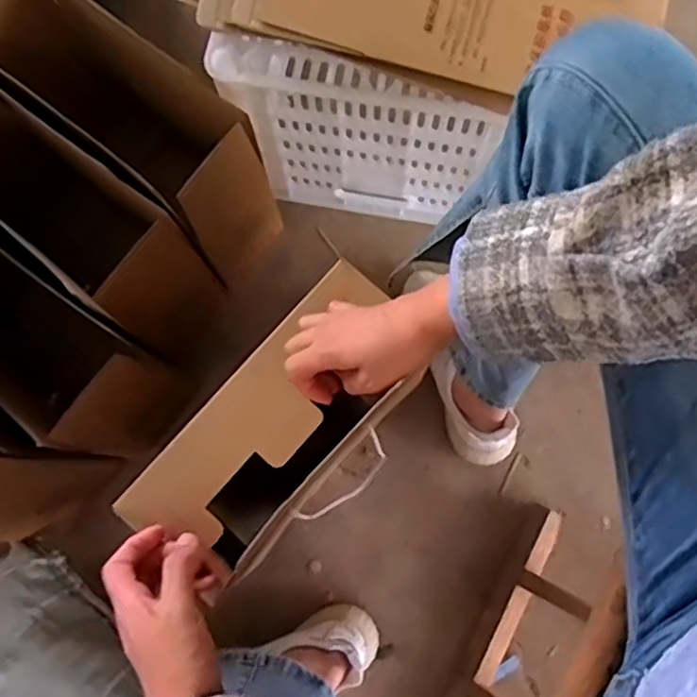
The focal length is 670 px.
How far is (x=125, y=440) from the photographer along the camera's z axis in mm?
760

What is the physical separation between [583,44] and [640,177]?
11.6 centimetres

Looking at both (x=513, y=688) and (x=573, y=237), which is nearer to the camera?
(x=573, y=237)

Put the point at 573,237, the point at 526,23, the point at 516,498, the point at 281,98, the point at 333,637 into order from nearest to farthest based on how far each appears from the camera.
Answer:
the point at 573,237 → the point at 526,23 → the point at 281,98 → the point at 333,637 → the point at 516,498

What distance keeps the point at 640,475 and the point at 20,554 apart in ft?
2.135

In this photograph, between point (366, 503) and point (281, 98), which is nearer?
point (281, 98)

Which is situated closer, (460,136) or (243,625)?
(460,136)

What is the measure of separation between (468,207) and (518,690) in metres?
0.586

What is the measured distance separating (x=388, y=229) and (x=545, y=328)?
0.545m

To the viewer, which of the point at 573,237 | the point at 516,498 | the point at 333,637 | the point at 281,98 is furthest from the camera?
the point at 516,498

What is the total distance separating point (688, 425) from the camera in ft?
1.419

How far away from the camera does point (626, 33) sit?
41.0 cm

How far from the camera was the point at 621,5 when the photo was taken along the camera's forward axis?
628 mm

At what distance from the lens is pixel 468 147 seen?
72.2 centimetres

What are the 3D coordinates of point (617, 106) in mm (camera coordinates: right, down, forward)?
(157, -142, 394)

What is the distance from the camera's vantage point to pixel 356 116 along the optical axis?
0.705 meters

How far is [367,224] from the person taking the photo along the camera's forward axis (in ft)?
3.038

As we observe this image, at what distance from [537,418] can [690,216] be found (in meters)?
0.601

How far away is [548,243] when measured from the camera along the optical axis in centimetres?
39.0

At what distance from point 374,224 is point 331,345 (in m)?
0.451

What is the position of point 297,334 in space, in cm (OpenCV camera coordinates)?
(-4.2, -1.1, 55.6)

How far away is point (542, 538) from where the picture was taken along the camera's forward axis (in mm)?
831

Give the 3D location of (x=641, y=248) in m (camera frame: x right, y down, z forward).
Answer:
(0.152, -0.052, 0.349)
